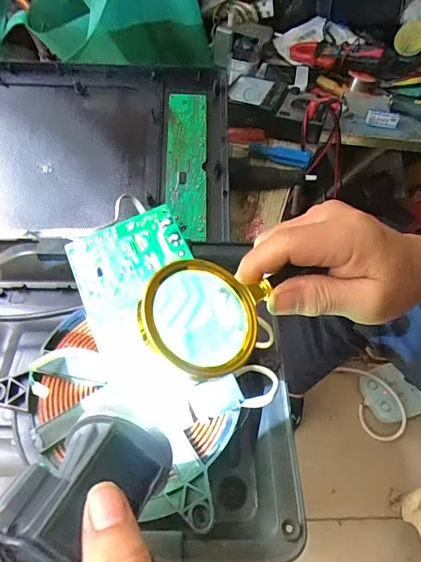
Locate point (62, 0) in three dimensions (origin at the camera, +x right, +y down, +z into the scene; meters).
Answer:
(-0.233, -0.441, 0.626)

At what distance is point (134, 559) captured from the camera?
15.0 cm

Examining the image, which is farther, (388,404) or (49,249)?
(388,404)

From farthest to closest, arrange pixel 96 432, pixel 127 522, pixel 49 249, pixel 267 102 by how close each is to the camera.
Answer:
pixel 267 102, pixel 49 249, pixel 96 432, pixel 127 522

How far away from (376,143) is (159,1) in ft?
1.366

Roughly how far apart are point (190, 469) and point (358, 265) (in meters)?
0.175

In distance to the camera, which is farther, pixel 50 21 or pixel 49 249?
pixel 50 21

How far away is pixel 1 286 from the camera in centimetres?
41.0

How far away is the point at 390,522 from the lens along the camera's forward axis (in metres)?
0.722

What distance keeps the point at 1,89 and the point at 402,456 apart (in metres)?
0.931

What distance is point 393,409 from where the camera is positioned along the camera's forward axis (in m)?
0.825

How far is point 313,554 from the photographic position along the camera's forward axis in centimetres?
69.1

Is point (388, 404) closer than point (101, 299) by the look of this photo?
No

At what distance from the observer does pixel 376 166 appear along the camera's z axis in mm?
979

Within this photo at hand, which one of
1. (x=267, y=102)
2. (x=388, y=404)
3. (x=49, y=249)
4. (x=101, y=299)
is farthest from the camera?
(x=388, y=404)

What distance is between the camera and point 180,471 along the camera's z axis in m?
0.271

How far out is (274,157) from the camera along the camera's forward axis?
0.590 meters

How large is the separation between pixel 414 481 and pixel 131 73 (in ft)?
2.865

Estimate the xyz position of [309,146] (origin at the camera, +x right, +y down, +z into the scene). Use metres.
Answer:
(0.154, -0.209, 0.622)

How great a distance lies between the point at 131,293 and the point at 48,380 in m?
0.091

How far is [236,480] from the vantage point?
306 millimetres

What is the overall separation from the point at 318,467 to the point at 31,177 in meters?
0.714

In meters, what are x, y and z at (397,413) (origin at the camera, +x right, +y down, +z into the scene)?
(0.385, 0.273, 0.822)
